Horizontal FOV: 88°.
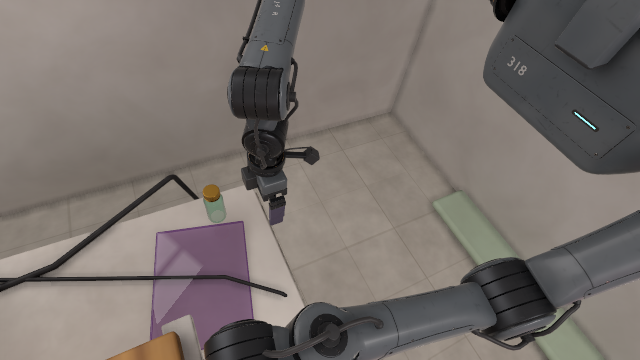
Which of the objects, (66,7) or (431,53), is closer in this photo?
(66,7)

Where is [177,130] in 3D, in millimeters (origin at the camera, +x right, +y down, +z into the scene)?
(-715, -248, 1666)

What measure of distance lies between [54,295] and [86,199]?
1142 millimetres

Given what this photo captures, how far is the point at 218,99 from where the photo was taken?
163.2cm

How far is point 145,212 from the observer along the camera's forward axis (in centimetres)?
169.6

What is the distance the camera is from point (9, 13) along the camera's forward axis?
1034mm

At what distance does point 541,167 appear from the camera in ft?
4.849

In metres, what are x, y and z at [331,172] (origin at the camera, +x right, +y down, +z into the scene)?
(0.069, -0.045, 1.987)

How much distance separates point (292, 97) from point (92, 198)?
168.1cm

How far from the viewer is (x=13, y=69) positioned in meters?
1.153

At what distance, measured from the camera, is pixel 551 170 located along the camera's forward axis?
4.728 ft

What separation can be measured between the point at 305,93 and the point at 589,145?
1523 mm

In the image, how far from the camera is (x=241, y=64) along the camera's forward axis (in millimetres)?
478

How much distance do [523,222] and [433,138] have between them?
2.267 feet

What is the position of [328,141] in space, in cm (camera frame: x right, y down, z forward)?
(5.5, -24.7, 213.4)

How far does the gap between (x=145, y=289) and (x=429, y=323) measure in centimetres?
66.7

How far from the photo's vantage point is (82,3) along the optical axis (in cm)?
109.6

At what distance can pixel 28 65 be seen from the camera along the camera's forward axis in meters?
1.164

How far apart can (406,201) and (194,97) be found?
4.128ft

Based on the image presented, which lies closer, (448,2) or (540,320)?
(540,320)

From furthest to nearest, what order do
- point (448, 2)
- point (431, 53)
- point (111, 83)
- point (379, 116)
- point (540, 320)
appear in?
point (379, 116), point (431, 53), point (448, 2), point (111, 83), point (540, 320)

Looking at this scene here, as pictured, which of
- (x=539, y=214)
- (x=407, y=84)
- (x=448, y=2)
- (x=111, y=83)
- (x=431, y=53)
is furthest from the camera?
(x=407, y=84)

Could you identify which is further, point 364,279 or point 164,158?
point 164,158
